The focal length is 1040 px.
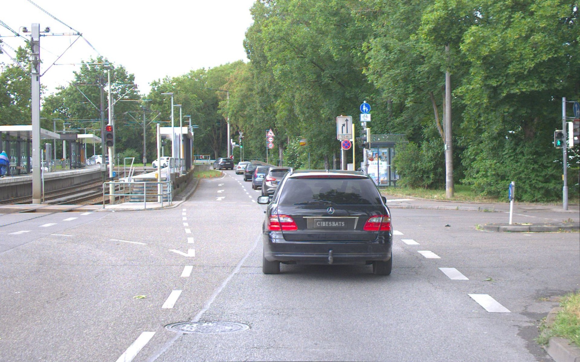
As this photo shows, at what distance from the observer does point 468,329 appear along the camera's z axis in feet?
33.1

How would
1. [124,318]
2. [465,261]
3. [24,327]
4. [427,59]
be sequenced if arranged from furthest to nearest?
[427,59] > [465,261] > [124,318] > [24,327]

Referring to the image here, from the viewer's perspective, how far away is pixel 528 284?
45.2 ft

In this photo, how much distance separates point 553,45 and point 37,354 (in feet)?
95.9

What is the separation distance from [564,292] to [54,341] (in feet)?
23.0

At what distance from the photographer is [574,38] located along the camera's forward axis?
121 feet

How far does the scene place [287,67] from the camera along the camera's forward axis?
57.7 meters

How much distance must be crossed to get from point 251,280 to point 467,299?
3.07 meters

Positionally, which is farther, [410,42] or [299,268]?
[410,42]

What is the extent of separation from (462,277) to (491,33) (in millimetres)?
22515

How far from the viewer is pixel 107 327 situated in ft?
32.5

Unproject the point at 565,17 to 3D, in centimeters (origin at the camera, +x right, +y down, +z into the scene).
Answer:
(933, -534, 3477)

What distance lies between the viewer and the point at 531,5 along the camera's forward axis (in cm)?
3816

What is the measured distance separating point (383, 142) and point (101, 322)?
136ft

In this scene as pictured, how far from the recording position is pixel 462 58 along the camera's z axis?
38.9 m

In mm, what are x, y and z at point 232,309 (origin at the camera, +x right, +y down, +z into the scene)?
(-599, 1429, 11231)

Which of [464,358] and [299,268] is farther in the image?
[299,268]

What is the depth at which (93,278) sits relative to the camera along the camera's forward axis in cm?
1405

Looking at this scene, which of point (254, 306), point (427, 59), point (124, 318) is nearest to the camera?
point (124, 318)

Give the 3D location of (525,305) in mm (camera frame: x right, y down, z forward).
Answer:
(2723, 1465, 11880)

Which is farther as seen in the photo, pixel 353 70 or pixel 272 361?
pixel 353 70

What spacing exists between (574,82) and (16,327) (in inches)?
1139

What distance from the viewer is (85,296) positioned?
12141 millimetres
